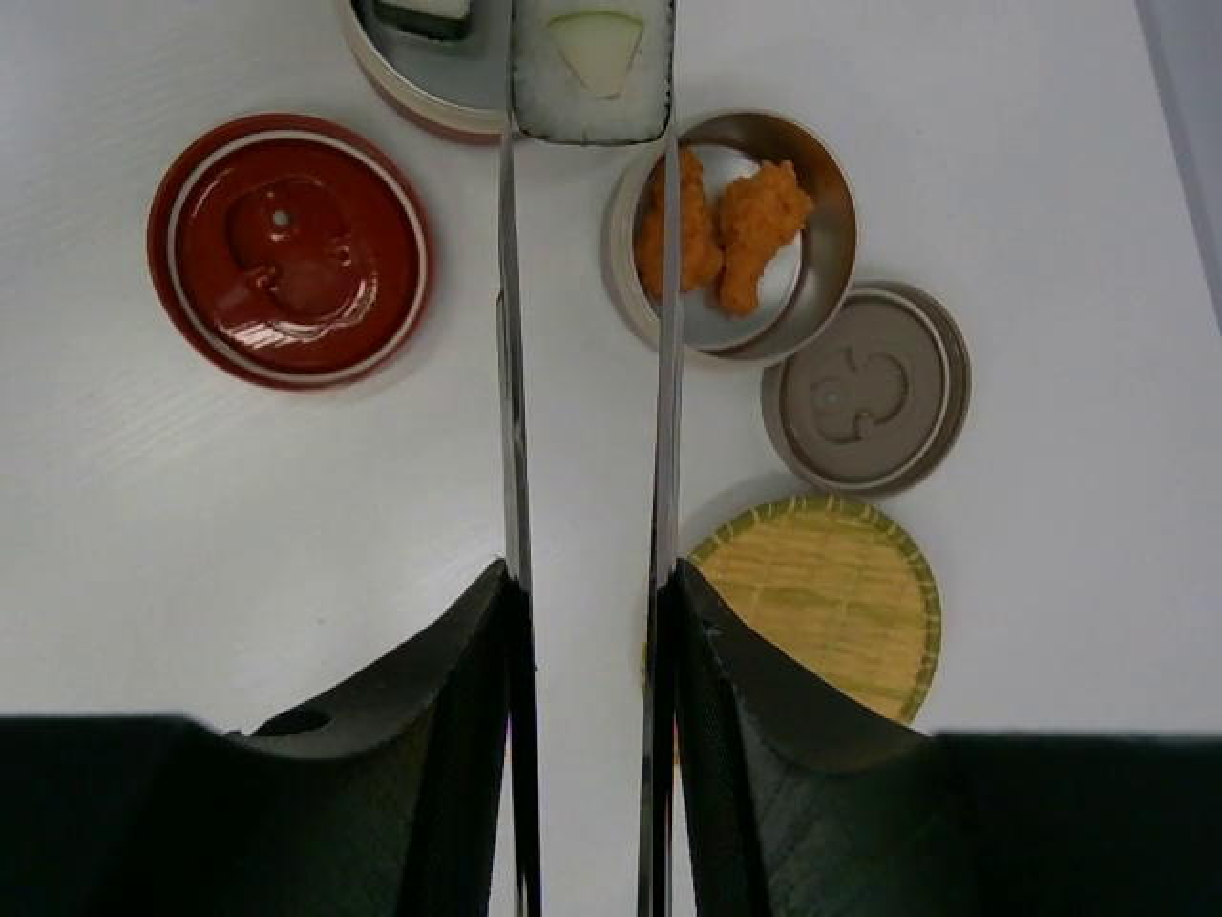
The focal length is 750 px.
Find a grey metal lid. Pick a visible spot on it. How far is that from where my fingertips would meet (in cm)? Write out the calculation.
Where the fingertips would meet: pixel (591, 566), depth ≈ 14.9 cm
Grey metal lid: pixel (867, 405), depth ≈ 40.9 cm
Forward = object depth - fingertip depth = 40.9 - 14.9 = 26.0 cm
Right of the fingertips ≈ 14.5 cm
Down from the fingertips ≈ -5.3 cm
Distance = √(forward² + right² + down²) = √(26.0² + 14.5² + (-5.3)²) = 30.2 cm
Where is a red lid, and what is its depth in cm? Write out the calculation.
Location: (291, 253)
Opposite edges: (149, 251), (430, 251)
Size in the image = 430 - 149 = 281 px
True size ≈ 11.5 cm
Depth = focal length × true size / size in the image = 750 × 11.5 / 281 = 30.7 cm
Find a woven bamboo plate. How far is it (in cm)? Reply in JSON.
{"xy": [833, 583], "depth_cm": 41.8}
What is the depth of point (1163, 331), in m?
0.451
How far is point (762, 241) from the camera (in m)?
0.346
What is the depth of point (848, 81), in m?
0.379
